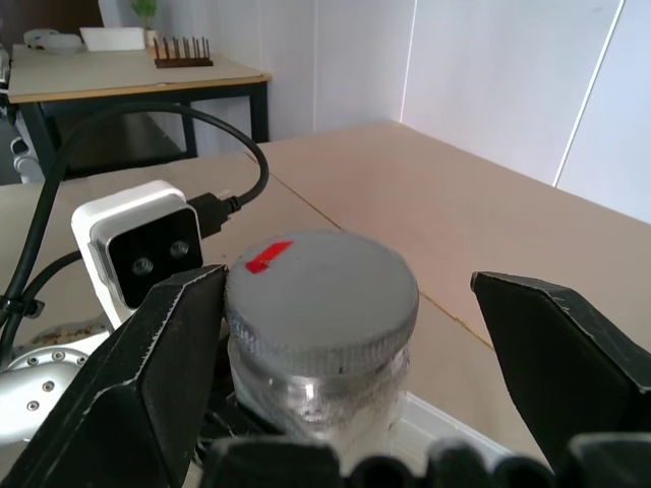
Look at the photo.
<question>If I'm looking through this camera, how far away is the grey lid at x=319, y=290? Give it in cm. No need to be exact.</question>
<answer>Looks like 9cm.</answer>
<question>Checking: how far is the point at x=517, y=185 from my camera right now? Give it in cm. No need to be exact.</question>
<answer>That's 68cm.</answer>
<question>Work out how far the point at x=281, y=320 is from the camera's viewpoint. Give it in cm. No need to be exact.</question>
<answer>I'd estimate 9cm.</answer>
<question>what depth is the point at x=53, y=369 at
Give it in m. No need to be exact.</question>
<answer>The depth is 0.20m.</answer>
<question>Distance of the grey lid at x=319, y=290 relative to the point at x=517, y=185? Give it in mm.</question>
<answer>Roughly 680mm in a straight line.</answer>
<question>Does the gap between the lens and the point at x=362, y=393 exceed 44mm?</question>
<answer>Yes</answer>
